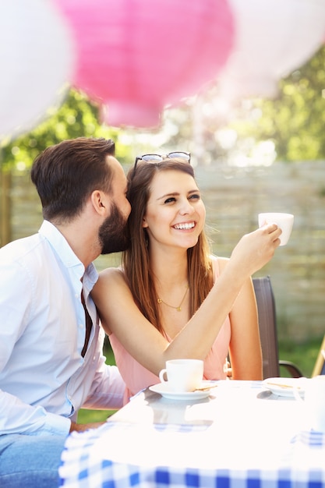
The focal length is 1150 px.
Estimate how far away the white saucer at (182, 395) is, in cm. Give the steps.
Opposite edges: (149, 387), (215, 387)
Real span ≈ 13.4 cm
Span in pixels = 215 − 149 = 66 px
Depth = focal length × real span ÷ span in pixels = 1150 × 13.4 ÷ 66 = 233.5 cm
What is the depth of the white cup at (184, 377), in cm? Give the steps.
Opposite edges: (158, 375), (203, 375)
Real span ≈ 9.1 cm
Span in pixels = 203 − 158 = 45 px
Depth = focal length × real span ÷ span in pixels = 1150 × 9.1 ÷ 45 = 232.6 cm
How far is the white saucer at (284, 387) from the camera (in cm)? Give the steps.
Opposite edges: (263, 383), (305, 384)
Real span ≈ 8.8 cm
Span in pixels = √((305 − 263)² + (384 − 383)²) = 42 px
Depth = focal length × real span ÷ span in pixels = 1150 × 8.8 ÷ 42 = 241.0 cm
